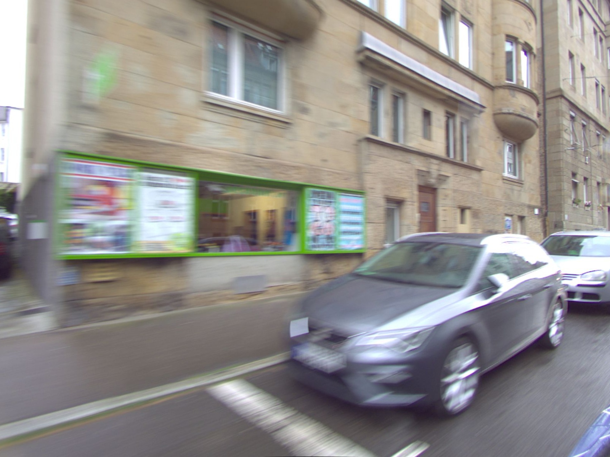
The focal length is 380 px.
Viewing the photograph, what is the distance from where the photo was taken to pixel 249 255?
708 cm

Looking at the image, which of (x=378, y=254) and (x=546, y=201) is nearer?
(x=378, y=254)

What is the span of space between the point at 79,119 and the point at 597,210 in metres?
26.3

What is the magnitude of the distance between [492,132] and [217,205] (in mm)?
10167

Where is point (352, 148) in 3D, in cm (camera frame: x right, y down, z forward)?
(113, -185, 901)

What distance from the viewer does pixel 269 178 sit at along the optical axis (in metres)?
7.22

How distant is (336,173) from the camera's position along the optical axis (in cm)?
857

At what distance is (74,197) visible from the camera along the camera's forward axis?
520 centimetres

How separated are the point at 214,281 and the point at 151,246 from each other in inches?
49.8

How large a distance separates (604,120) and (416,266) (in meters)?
25.8

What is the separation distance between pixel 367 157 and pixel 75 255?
20.8 feet

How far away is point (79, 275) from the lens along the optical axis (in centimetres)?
532

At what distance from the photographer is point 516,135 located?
49.3ft

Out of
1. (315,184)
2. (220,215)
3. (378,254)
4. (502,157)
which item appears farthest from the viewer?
(502,157)

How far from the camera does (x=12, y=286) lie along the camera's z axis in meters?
8.90

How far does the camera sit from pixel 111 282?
5.61m

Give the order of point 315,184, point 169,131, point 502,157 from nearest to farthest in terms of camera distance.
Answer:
point 169,131, point 315,184, point 502,157

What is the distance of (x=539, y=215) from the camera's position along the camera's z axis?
1619cm

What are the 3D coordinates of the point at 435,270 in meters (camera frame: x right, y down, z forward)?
(1.79, 0.55, 5.14)

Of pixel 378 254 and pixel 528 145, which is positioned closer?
pixel 378 254

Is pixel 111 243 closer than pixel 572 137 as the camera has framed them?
Yes

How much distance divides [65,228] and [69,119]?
1483 millimetres

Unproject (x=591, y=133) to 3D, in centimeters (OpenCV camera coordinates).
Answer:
(1683, -537, 2189)
